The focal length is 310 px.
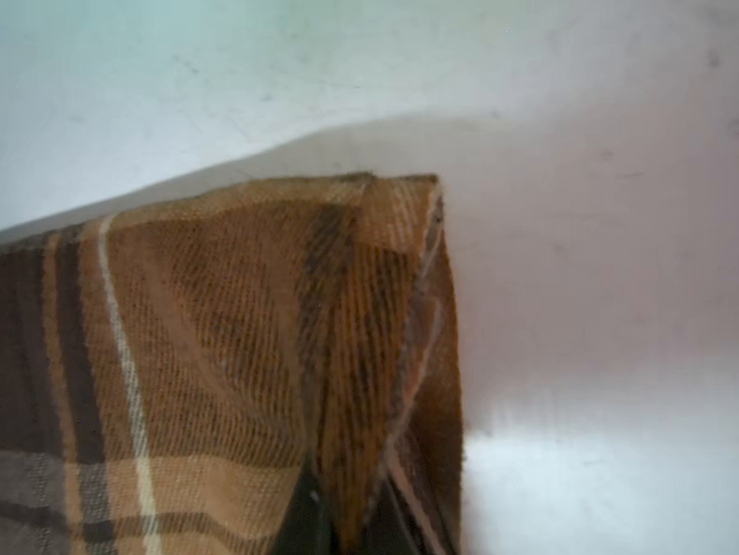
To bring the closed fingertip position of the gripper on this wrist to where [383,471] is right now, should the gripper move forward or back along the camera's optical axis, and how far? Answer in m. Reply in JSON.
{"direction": "back", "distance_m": 0.022}

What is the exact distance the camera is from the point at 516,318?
0.120 metres

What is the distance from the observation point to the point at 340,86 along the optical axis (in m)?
0.122

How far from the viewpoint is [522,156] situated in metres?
0.114

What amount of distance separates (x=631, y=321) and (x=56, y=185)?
25.9 centimetres

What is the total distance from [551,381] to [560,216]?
56 millimetres

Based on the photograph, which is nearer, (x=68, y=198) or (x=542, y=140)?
(x=542, y=140)

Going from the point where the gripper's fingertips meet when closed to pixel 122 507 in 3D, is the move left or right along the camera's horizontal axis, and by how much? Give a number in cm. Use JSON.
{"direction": "left", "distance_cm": 9.1}

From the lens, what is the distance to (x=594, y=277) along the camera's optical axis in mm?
114

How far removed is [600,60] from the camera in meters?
0.108

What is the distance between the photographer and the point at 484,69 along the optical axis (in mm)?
114

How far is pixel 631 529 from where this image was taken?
4.71 inches

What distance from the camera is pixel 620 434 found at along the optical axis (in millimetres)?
118

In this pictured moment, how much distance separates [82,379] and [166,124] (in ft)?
0.345

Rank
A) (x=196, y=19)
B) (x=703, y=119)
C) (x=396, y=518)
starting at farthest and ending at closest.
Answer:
(x=196, y=19)
(x=703, y=119)
(x=396, y=518)

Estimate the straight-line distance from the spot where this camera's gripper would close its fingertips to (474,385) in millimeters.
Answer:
56

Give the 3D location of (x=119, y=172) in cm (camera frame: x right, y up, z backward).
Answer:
(-11.9, 4.7, -14.1)

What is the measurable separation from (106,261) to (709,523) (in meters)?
0.230

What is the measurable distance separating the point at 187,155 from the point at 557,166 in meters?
0.150

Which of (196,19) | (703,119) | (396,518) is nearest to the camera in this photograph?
(396,518)

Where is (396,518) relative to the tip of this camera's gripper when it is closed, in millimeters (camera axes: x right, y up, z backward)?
(10, 5, 32)

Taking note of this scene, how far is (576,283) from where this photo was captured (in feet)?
0.378

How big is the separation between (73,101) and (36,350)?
0.365 ft

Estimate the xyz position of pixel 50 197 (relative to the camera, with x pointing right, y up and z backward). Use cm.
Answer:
(-16.4, 3.8, -14.9)

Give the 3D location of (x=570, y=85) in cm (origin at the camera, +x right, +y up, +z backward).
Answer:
(6.8, 6.1, -11.0)

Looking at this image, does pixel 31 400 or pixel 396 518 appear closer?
pixel 396 518

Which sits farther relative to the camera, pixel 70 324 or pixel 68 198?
pixel 68 198
